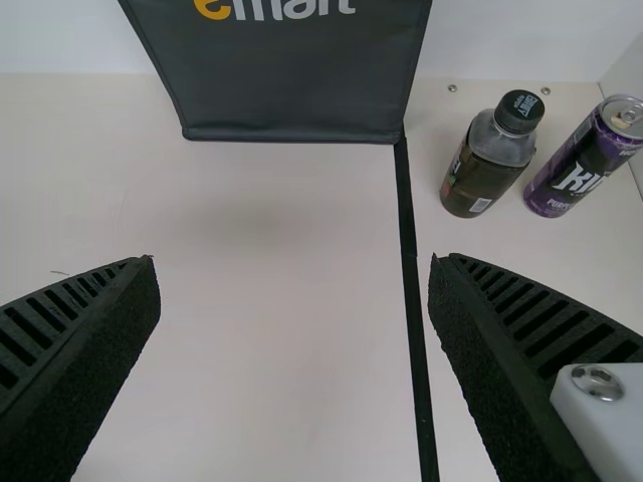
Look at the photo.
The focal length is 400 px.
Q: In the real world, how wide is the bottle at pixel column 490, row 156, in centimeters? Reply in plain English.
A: About 6.6cm, judging by the image.
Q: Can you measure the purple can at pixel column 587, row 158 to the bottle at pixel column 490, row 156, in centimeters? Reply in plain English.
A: They're about 10.3cm apart.
